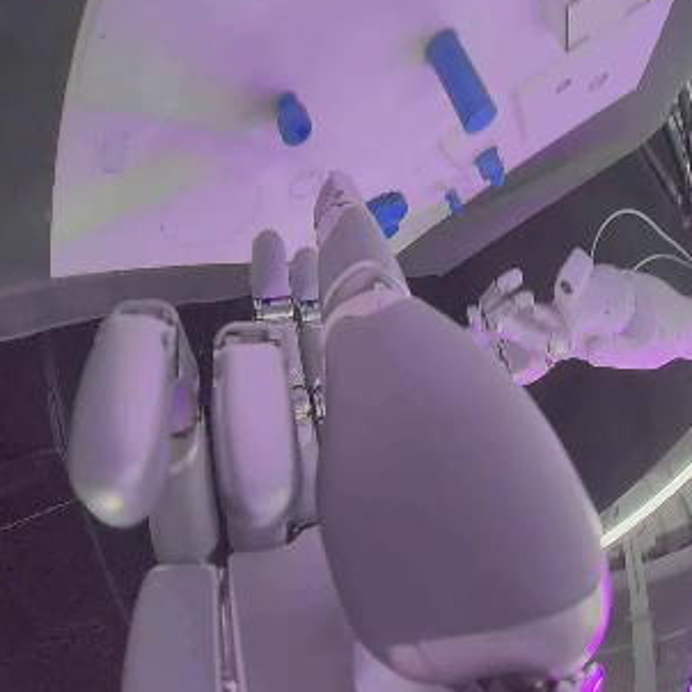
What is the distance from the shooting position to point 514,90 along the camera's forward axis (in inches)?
6.61

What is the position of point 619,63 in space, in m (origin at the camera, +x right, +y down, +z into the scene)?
(0.233, -0.201, 0.153)

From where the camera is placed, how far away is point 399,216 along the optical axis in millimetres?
270

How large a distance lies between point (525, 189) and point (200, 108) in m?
0.495

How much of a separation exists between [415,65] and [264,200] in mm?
114

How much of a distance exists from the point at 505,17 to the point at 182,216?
0.203 meters

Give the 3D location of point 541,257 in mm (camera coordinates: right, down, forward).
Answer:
(470, -171, 635)

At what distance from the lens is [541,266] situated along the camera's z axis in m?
0.637

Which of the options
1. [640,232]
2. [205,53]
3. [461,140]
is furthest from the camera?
[640,232]

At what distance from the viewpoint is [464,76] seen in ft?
0.344

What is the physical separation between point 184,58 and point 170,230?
4.18 inches

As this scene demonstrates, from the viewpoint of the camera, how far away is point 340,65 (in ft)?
0.379

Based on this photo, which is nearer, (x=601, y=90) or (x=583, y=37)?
(x=583, y=37)

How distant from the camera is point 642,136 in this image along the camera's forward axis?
0.387m

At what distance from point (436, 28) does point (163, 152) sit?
13.4 cm

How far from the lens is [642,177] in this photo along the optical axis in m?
0.479

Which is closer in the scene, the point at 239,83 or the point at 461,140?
the point at 239,83

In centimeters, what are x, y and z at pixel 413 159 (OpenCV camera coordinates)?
(5.0, -11.6, 21.7)

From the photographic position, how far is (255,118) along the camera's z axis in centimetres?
12.3

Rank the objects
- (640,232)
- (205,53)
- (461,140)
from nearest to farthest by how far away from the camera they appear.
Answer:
1. (205,53)
2. (461,140)
3. (640,232)

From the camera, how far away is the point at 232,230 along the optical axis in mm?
205

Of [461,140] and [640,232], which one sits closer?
[461,140]

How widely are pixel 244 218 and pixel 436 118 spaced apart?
14.0 cm
